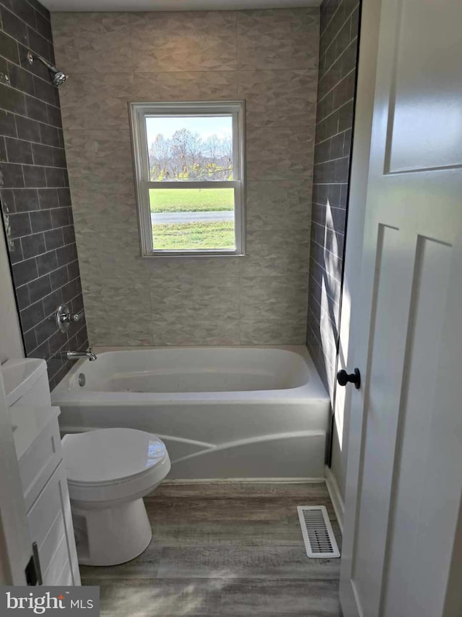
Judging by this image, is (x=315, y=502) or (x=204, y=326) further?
(x=204, y=326)

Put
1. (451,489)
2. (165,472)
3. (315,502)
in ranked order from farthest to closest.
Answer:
(315,502) > (165,472) > (451,489)

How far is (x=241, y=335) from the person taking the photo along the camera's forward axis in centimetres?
311

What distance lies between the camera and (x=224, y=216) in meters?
2.91

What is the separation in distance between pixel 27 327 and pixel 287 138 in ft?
6.36

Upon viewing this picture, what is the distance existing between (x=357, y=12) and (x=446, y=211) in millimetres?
1411

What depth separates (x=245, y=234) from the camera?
2890 millimetres

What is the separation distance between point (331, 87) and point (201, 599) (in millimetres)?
2507

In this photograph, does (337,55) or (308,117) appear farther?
(308,117)

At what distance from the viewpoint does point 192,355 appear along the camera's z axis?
309 centimetres

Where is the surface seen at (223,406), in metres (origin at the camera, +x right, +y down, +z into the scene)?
(-0.04, 0.54, 2.33)

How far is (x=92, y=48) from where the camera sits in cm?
258

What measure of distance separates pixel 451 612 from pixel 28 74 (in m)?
2.79

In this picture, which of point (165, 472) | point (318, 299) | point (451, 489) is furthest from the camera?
point (318, 299)

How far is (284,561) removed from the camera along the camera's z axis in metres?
1.89

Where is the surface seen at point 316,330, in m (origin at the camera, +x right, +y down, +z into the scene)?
(0.55, 0.14, 2.68)

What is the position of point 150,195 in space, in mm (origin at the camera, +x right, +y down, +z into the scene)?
(-552, -776, 2877)

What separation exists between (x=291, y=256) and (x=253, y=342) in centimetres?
70

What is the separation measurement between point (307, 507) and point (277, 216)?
1.79 meters

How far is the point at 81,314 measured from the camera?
9.79 ft

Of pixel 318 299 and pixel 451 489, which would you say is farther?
pixel 318 299

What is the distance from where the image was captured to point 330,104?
2.27 m

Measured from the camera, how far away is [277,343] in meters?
3.12
